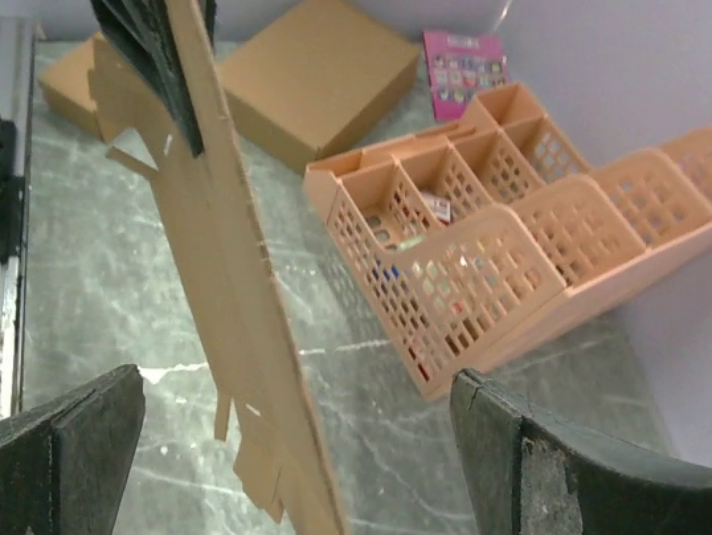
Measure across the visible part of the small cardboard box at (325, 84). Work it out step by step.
Actual size ≈ 19.9 cm
Endpoints: (269, 25), (368, 130)
Size in pixels = √((368 - 269)² + (130 - 25)²) = 144 px
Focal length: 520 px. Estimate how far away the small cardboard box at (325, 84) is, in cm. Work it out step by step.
Depth = focal length · actual size / size in pixels = 520 · 19.9 / 144 = 71.9 cm
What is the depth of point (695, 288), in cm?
58.3
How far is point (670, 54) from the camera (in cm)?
58.5
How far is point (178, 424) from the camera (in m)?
0.53
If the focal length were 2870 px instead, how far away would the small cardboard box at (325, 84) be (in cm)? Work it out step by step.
Depth = focal length · actual size / size in pixels = 2870 · 19.9 / 144 = 396.6 cm
